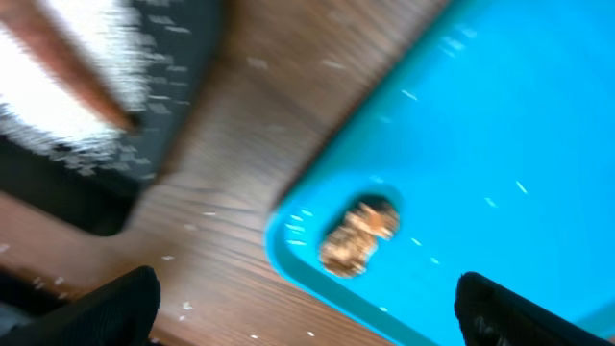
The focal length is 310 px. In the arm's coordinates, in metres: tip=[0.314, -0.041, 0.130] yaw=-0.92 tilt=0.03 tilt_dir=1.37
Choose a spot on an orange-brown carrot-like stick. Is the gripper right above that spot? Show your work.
Orange-brown carrot-like stick: at (24, 19)
Where the gripper would land: (311, 139)
Gap right in the image: about -0.171 m
Gap up in the image: about 0.075 m
Image right, in the arm's axes = (cos(yaw), sin(yaw)) = (cos(-0.92), sin(-0.92)) = (0.606, -0.796)
Image up, in the arm's axes = (-sin(yaw), cos(yaw)) = (0.796, 0.606)
Move = gap right * image right + gap up * image up = -0.171 * (0.606, -0.796) + 0.075 * (0.796, 0.606) = (-0.044, 0.182) m
New position = tip + move = (0.314, -0.041) + (-0.044, 0.182) = (0.270, 0.141) m
Length of the move = sqrt((-0.044)^2 + 0.182^2) = 0.187 m
Lined up (within 0.02 m)? 0.187 >= 0.02, so no
